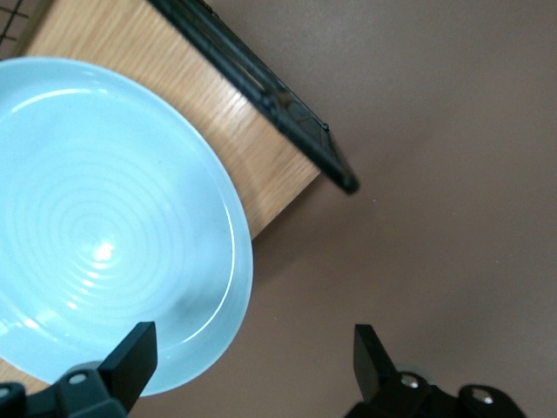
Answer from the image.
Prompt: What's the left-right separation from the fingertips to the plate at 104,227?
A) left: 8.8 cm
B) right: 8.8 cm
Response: A

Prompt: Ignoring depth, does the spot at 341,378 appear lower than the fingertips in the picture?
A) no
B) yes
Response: B

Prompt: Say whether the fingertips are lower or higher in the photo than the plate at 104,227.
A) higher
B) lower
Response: B

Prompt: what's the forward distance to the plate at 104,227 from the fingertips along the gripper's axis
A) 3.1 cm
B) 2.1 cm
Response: A

